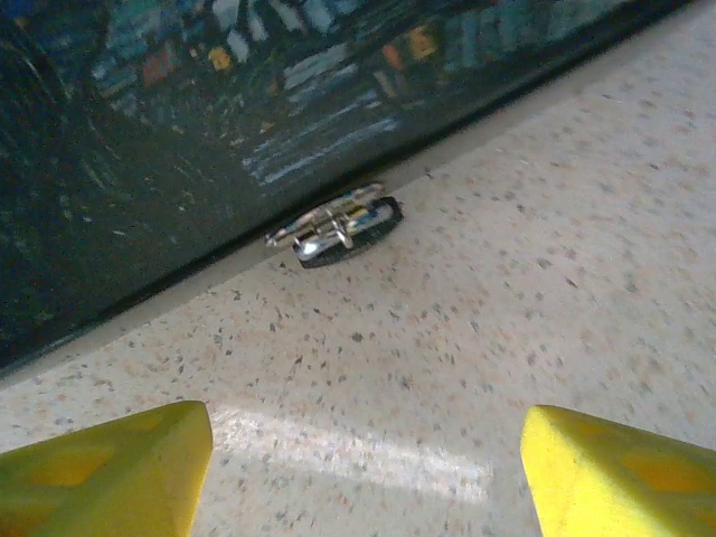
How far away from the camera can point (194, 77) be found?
0.230 ft

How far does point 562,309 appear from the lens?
0.154m

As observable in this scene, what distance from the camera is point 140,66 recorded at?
0.070 metres

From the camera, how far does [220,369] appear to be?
161 mm

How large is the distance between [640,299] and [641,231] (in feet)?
0.079

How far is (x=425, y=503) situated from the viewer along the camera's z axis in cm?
16.1

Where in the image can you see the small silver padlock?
[336,224]

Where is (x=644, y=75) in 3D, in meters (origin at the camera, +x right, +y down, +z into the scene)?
(0.098, -0.066, 0.147)

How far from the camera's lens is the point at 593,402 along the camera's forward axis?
155 millimetres

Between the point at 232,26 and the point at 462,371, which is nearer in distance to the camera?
the point at 232,26

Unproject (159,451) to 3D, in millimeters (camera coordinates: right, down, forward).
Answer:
(-34, 31, 73)

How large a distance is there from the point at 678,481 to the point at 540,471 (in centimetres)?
2.3

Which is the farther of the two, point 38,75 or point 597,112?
point 597,112

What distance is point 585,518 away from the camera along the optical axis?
0.226 ft

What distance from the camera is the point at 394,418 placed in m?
0.159

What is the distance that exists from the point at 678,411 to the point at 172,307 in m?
0.187
